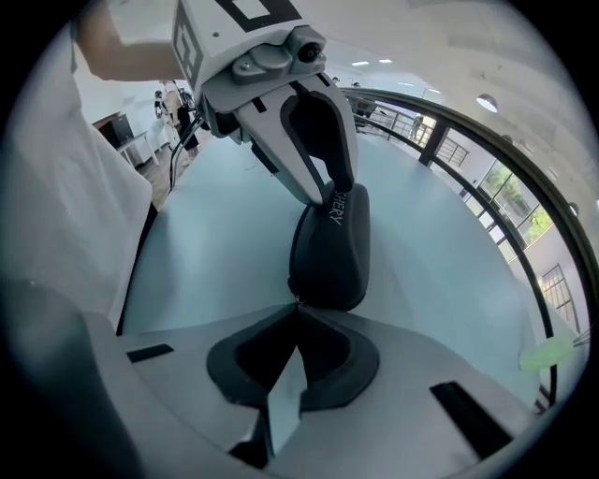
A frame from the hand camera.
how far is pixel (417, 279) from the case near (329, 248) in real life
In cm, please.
13.8 cm.
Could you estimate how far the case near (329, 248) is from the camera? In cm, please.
11.4 cm.
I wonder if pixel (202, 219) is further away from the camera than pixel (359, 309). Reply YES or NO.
YES.
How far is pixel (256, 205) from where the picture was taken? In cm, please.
21.0 cm.
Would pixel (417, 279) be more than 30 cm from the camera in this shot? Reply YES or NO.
NO.
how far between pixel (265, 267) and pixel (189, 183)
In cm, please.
26.8 cm.
